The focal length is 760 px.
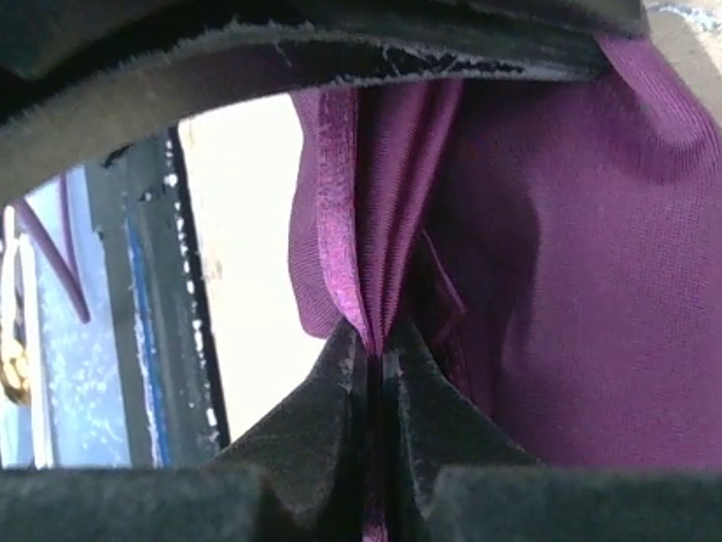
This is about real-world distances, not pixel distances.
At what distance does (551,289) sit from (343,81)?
0.062 metres

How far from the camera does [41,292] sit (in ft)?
1.904

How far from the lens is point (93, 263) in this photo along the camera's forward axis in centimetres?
45.7

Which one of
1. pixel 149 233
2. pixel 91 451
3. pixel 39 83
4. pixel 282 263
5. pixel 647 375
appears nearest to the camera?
pixel 39 83

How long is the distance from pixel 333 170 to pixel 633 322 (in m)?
0.060

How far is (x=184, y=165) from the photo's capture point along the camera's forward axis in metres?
0.349

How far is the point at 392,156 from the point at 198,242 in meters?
0.216

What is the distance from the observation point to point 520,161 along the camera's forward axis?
15.0cm

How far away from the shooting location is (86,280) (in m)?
0.468

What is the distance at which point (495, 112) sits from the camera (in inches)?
5.94

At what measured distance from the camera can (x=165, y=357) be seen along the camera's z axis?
1.200ft

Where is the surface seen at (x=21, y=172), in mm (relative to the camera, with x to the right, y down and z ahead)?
(-34, -10, 77)

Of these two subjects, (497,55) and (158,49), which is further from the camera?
(497,55)

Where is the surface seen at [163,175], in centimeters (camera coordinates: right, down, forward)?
(-9.3, -4.5, 35.8)

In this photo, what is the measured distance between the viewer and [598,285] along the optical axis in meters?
0.140

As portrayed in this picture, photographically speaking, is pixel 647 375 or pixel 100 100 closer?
pixel 100 100

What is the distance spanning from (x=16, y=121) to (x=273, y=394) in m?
0.218

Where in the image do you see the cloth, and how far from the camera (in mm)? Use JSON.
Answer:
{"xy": [609, 257], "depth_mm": 138}
